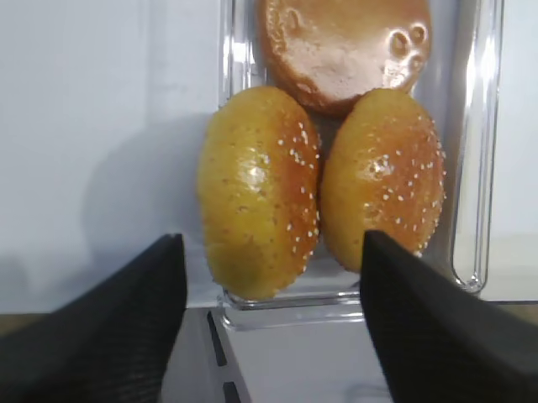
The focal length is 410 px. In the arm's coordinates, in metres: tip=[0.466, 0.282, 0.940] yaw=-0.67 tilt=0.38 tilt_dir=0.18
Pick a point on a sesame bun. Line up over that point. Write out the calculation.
Sesame bun: at (258, 159)
Where the gripper would land: (251, 252)
Gap right in the picture ≈ 0.003 m
Gap up in the picture ≈ 0.034 m
Picture right, in the arm's axes = (cos(yaw), sin(yaw)) = (cos(-0.67), sin(-0.67)) = (0.784, -0.621)
Picture up, in the arm's axes = (-sin(yaw), cos(yaw)) = (0.621, 0.784)
Move = gap right × picture right + gap up × picture up = 0.003 × (0.784, -0.621) + 0.034 × (0.621, 0.784) = (0.023, 0.025) m
Target = tip + move = (0.466, 0.282) + (0.023, 0.025) = (0.489, 0.307) m
Length of the move = √(0.023² + 0.025²) = 0.034 m
Lined up to begin with (within 0.02 m)? 0.034 ≥ 0.02, so no
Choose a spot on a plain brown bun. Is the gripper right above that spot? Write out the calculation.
Plain brown bun: at (331, 50)
Where the gripper would land: (251, 252)
Gap right in the picture ≈ 0.056 m
Gap up in the picture ≈ 0.087 m
Picture right, in the arm's axes = (cos(yaw), sin(yaw)) = (cos(-0.67), sin(-0.67)) = (0.784, -0.621)
Picture up, in the arm's axes = (-sin(yaw), cos(yaw)) = (0.621, 0.784)
Move = gap right × picture right + gap up × picture up = 0.056 × (0.784, -0.621) + 0.087 × (0.621, 0.784) = (0.098, 0.033) m
Target = tip + move = (0.466, 0.282) + (0.098, 0.033) = (0.564, 0.315) m
Length of the move = √(0.098² + 0.033²) = 0.103 m
Lined up (within 0.02 m)? 0.103 ≥ 0.02, so no
